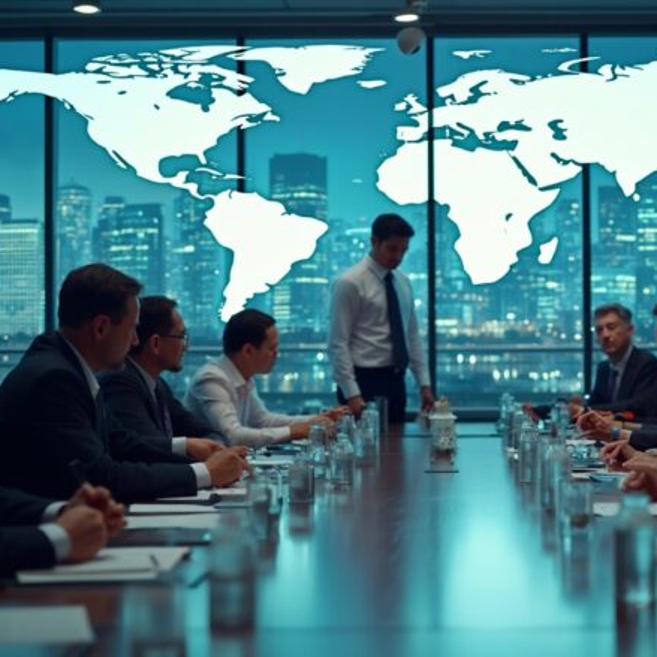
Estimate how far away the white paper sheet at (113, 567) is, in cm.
221.3
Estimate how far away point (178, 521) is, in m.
2.80
